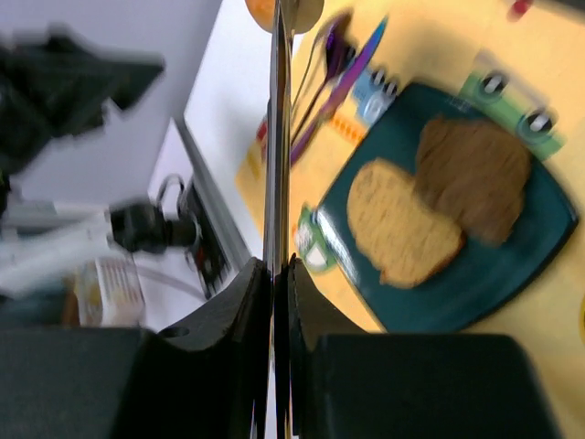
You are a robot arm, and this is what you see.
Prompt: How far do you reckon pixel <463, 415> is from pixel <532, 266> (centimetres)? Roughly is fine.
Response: About 25 centimetres

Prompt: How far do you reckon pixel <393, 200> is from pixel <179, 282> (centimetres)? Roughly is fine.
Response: About 57 centimetres

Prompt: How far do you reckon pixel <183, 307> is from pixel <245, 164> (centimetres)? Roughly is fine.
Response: About 35 centimetres

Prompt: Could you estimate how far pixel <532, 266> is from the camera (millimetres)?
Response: About 230 millimetres

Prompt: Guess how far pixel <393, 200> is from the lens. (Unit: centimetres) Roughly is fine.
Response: About 30 centimetres

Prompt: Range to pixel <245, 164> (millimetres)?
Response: About 552 millimetres

